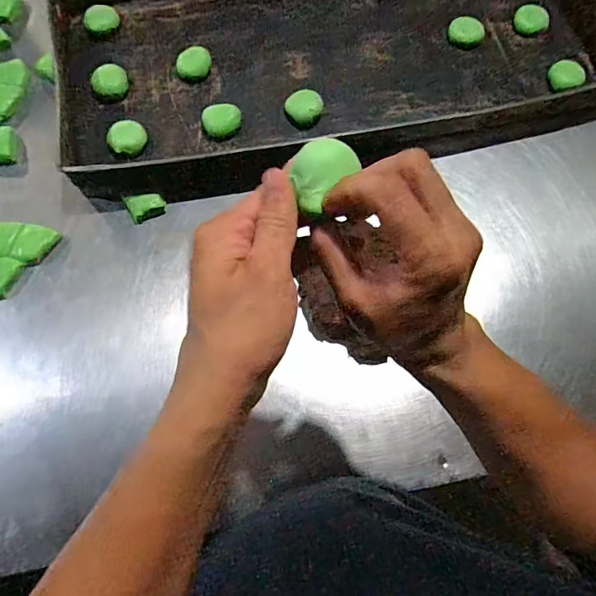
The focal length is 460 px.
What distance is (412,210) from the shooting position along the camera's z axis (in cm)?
22.6

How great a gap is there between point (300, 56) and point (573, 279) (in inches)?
19.92

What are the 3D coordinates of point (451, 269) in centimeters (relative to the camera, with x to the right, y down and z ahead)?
(7.9, -1.5, 23.5)

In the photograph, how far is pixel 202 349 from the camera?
0.751 ft

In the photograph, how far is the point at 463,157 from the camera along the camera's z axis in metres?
0.665

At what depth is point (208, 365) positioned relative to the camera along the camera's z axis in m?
0.227

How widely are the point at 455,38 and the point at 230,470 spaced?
728mm

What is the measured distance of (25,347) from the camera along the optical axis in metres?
0.570

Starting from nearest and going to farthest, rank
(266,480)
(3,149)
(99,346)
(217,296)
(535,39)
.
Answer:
(217,296) → (266,480) → (99,346) → (3,149) → (535,39)

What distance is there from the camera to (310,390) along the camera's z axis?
0.550 meters

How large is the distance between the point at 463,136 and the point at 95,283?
55.0 centimetres

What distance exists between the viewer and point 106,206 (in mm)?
635

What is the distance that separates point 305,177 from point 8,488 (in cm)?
49.7

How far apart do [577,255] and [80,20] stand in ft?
2.619

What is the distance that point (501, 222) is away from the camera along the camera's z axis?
61.3cm

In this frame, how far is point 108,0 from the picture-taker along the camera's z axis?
72.7 cm

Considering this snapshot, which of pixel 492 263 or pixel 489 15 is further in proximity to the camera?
pixel 489 15

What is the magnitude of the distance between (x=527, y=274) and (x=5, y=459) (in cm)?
66.0

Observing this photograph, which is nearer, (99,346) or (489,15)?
(99,346)

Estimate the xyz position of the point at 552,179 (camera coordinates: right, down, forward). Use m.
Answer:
(0.364, -0.169, 0.644)

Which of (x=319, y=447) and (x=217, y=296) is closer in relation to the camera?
(x=217, y=296)

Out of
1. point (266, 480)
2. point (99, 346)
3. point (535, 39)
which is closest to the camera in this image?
point (266, 480)

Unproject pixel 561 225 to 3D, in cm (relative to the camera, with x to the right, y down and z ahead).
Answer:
(36.4, -10.0, 62.2)
